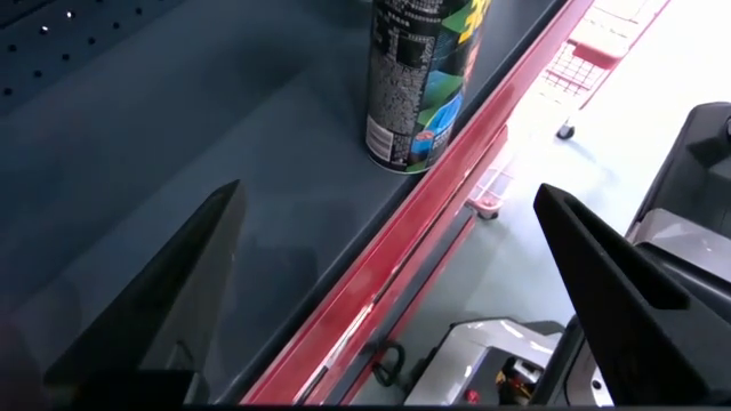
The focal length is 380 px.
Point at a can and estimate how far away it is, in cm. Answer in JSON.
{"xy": [425, 38], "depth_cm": 18.0}
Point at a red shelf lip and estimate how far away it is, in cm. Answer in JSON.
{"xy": [346, 312], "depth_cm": 25.2}
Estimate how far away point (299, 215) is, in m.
0.263
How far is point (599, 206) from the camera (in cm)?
139.1
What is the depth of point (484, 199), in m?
1.262
